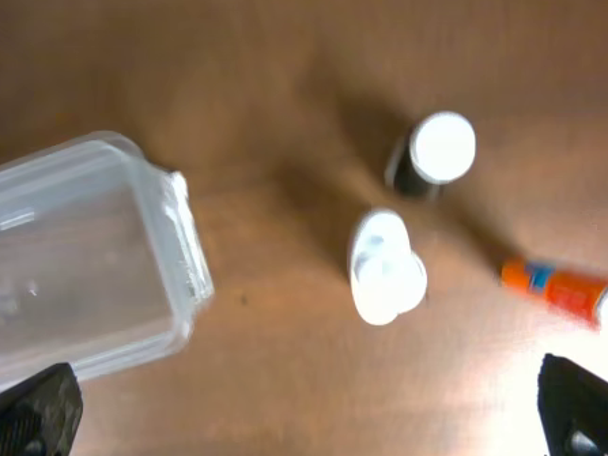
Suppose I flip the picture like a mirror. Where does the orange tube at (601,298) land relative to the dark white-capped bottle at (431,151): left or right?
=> left
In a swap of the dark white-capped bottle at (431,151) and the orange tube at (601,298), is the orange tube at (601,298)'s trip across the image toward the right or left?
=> left
